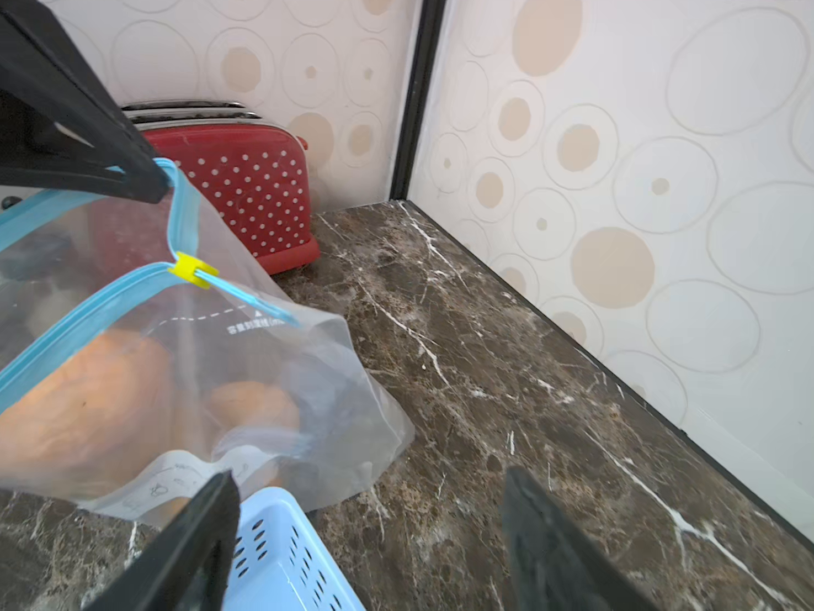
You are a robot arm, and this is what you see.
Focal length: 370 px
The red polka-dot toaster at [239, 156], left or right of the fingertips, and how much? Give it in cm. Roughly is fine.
15 cm to the left
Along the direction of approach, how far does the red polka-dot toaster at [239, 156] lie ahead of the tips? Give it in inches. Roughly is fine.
15 in
